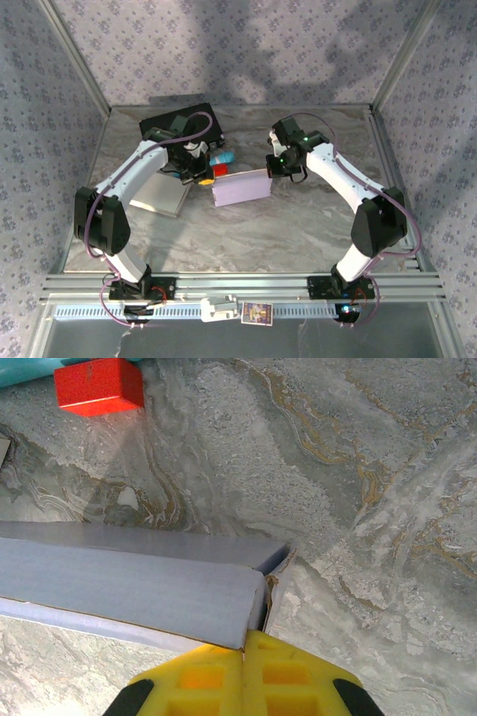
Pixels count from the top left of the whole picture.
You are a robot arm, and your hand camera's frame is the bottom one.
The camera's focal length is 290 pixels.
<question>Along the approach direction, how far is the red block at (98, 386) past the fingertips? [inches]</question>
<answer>about 6.9 inches</answer>
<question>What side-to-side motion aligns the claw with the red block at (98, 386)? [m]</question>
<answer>0.107 meters left</answer>
